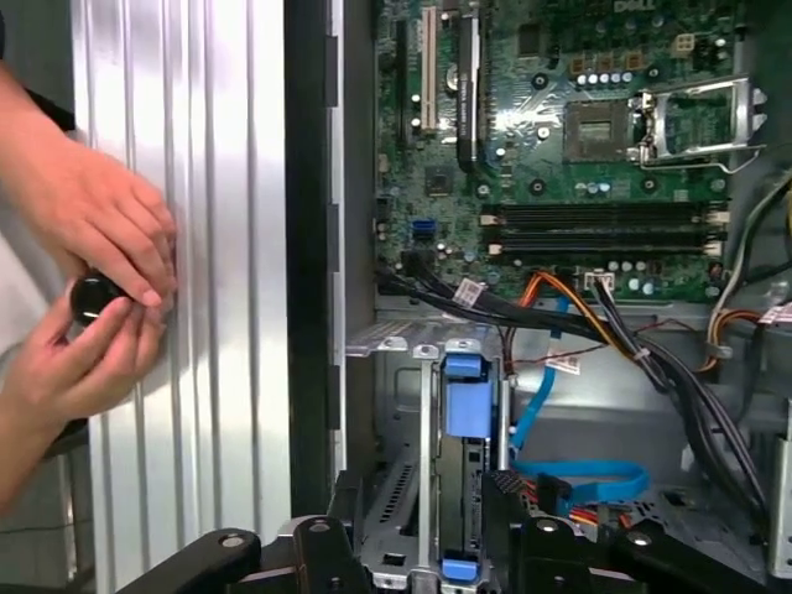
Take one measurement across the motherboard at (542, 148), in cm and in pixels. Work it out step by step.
Actual span ≈ 22.8 cm
Edges: (377, 146), (716, 151)
Span in the image = √((716 − 377)² + (151 − 146)²) = 339 px
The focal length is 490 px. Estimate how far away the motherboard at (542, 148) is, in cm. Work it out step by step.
Distance from the camera = focal length × actual span / span in the image = 490 × 22.8 / 339 = 33.0 cm
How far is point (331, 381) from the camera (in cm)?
23.5
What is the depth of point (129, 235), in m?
0.394
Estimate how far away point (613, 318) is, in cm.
30.2
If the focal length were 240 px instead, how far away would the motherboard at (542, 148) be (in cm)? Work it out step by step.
Distance from the camera = focal length × actual span / span in the image = 240 × 22.8 / 339 = 16.1 cm
